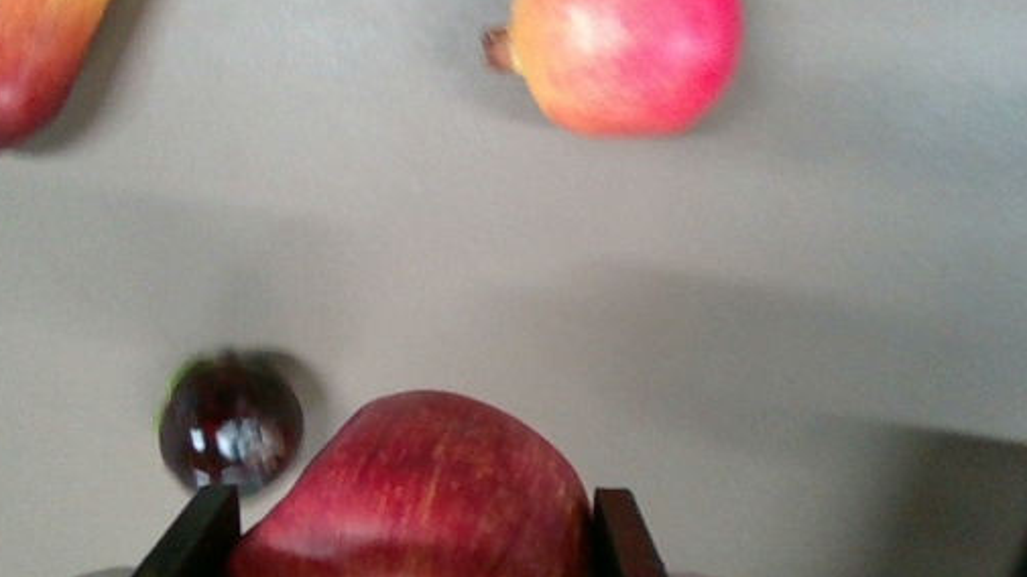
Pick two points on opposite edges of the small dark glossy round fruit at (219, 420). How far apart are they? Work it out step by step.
True size ≈ 5.7 cm
Opposite edges: (162, 415), (302, 429)
Size in pixels = √((302 - 162)² + (429 - 415)²) = 141 px
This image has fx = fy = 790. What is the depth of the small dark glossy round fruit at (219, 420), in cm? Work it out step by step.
Depth = focal length × true size / size in pixels = 790 × 5.7 / 141 = 31.9 cm
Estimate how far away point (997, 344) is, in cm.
31.3
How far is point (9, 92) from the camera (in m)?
0.303
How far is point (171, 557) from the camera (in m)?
0.126
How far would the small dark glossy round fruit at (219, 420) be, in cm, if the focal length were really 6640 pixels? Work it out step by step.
Depth = focal length × true size / size in pixels = 6640 × 5.7 / 141 = 268.4 cm
